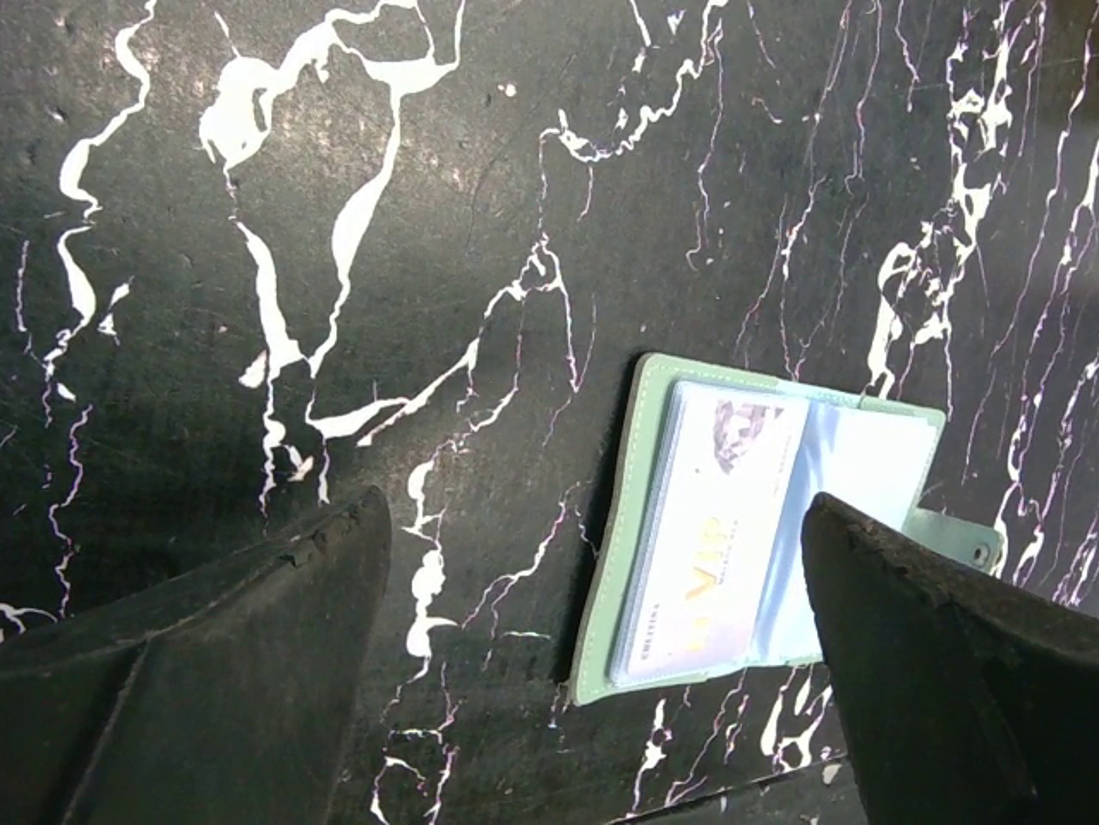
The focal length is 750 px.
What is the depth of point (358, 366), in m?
0.162
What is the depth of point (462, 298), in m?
0.173
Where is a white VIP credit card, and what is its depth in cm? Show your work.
Location: (732, 428)
Edges: (679, 675), (742, 391)
Span in pixels = √((742 - 679)² + (675 - 391)²) = 291 px
Real span ≈ 9.1 cm
Depth = focal length × real span / span in pixels = 750 × 9.1 / 291 = 23.5 cm
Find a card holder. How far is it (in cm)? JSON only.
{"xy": [686, 623], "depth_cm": 23.0}
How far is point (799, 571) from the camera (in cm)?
26.0
